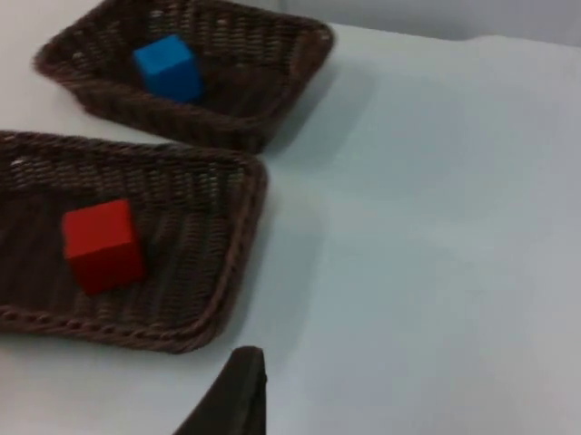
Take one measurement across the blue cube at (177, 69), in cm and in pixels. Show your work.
True size ≈ 5.7 cm
Endpoints: (145, 84), (195, 62)
Size in the image = √((195 - 145)² + (84 - 62)²) = 55 px
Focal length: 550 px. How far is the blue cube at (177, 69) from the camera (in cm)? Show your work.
Depth = focal length · true size / size in the image = 550 · 5.7 / 55 = 57.0 cm
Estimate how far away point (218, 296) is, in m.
0.392
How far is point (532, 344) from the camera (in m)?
0.423
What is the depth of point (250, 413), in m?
0.086
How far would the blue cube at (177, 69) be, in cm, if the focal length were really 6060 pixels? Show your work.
Depth = focal length · true size / size in the image = 6060 · 5.7 / 55 = 628.0 cm
